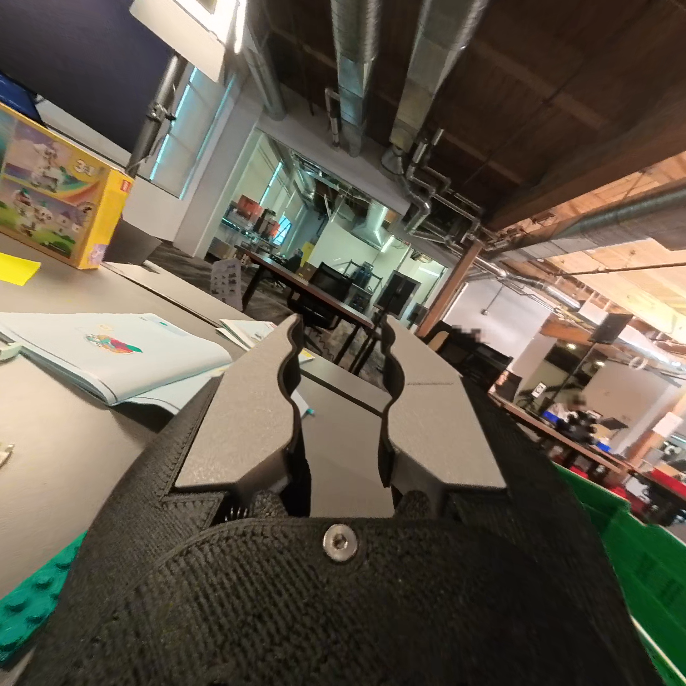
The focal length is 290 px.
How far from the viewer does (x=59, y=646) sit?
1.67 inches

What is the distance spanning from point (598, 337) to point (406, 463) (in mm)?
3536

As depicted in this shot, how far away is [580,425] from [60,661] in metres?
3.525

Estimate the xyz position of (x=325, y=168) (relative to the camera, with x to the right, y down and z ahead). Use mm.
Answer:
(-289, -2912, 4801)

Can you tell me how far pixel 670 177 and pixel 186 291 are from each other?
13.108 ft

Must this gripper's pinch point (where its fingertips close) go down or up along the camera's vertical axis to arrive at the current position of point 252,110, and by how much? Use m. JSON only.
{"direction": "up", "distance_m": 3.704}

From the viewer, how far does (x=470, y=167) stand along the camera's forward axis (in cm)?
407.7

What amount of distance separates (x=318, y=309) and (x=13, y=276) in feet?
9.445

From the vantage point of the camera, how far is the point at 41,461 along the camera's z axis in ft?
0.492

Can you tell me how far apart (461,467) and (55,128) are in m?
4.283

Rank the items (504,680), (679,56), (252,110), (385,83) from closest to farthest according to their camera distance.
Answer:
(504,680) → (679,56) → (385,83) → (252,110)

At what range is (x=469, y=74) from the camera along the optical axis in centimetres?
303.8

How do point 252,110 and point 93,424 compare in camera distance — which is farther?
point 252,110

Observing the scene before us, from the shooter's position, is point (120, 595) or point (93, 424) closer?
point (120, 595)

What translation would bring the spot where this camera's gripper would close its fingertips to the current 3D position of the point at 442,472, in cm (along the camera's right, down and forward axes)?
(2.3, 4.3, -8.8)

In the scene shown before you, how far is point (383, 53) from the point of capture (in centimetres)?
308.1

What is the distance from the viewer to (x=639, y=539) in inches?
11.02

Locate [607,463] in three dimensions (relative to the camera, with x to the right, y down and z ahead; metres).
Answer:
(2.206, 1.009, 2.400)

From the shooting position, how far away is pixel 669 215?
2.264 m

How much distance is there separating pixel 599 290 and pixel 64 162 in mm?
6629

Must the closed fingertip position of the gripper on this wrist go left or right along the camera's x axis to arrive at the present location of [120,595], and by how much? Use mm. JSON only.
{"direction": "left", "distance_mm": 36}

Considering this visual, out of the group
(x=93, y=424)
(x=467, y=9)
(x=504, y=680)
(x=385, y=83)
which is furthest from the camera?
(x=385, y=83)

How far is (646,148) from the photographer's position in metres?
2.179

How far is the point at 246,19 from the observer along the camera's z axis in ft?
9.542

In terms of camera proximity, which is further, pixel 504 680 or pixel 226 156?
pixel 226 156

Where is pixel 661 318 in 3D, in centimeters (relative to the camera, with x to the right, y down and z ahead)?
(548.9, -42.7, 495.4)

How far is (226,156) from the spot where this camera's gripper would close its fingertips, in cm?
582.1
